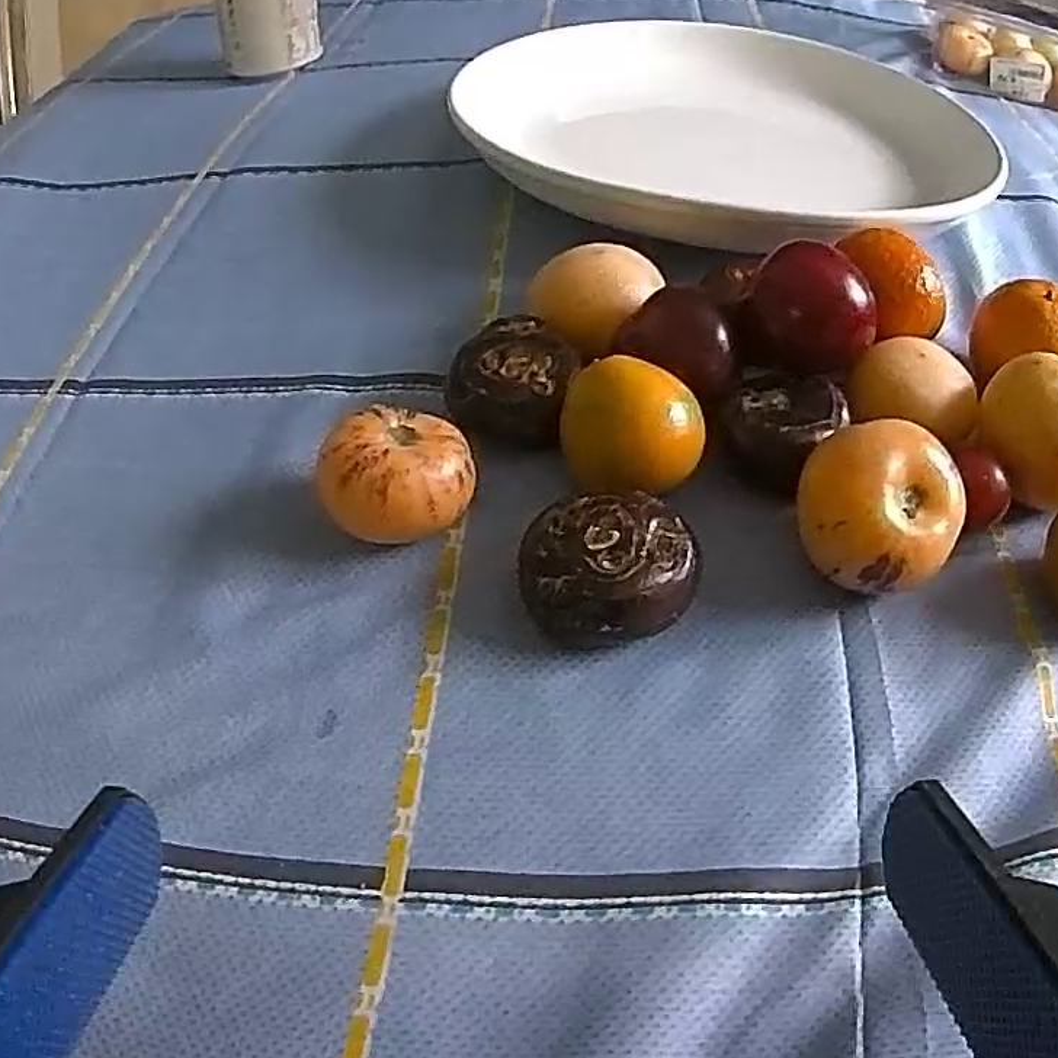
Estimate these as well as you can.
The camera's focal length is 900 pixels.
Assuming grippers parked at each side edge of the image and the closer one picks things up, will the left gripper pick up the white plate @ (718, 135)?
No.
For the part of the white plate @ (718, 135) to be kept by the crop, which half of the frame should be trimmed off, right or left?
Left.
